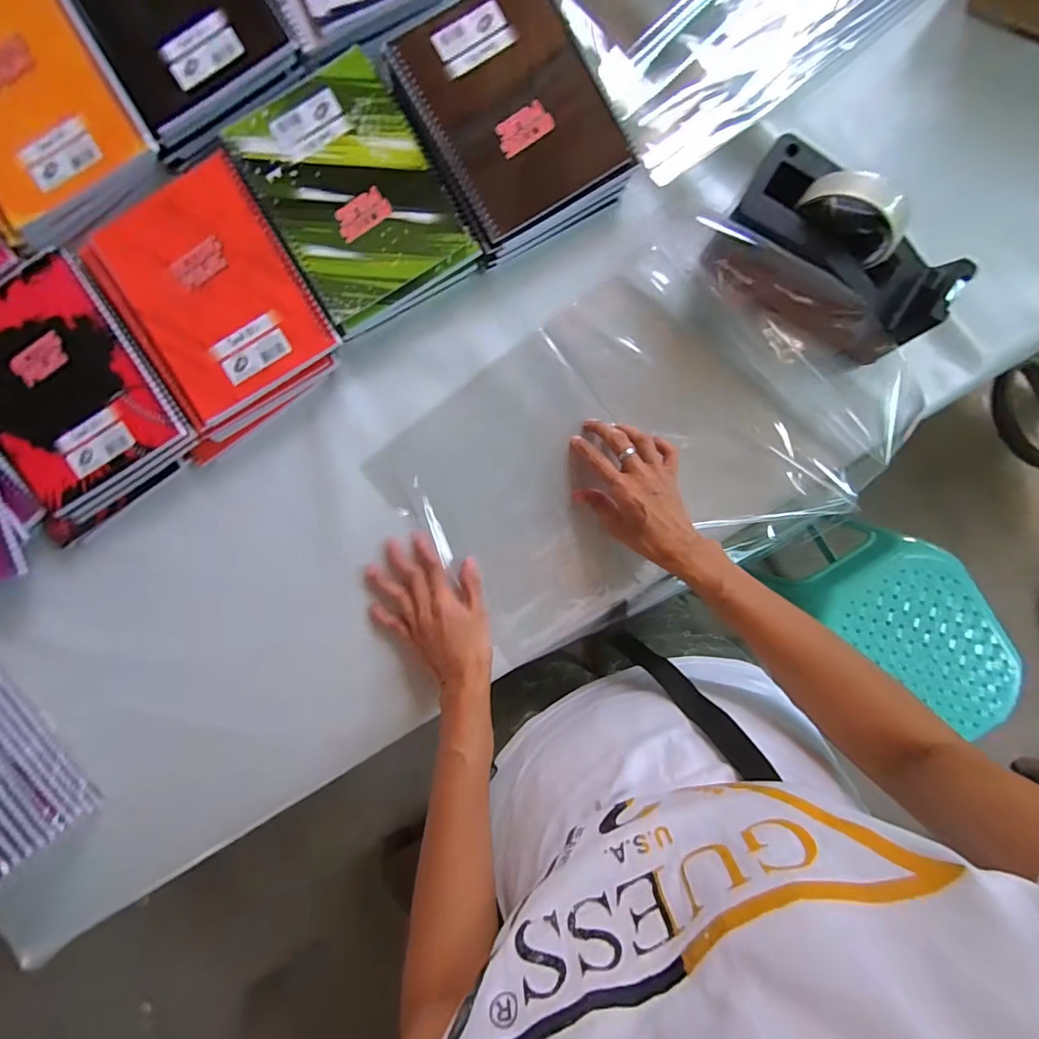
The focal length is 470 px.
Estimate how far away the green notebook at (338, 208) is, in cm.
43.5
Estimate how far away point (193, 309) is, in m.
0.431
